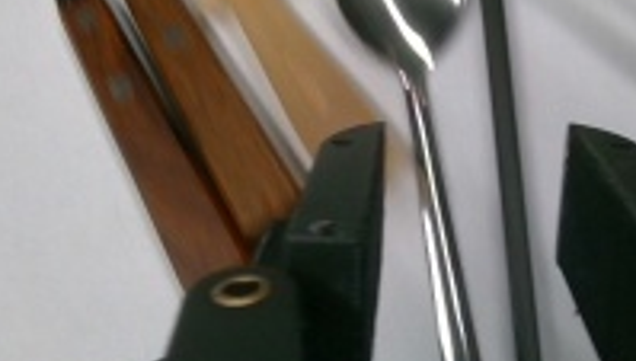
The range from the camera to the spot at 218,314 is 0.069 m.
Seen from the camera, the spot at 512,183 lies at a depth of 0.155 m.
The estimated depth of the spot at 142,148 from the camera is 0.170 m.
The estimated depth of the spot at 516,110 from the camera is 0.166 m.
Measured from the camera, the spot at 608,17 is 0.172 m away.
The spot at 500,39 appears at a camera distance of 0.173 m.
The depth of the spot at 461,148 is 0.165 m.
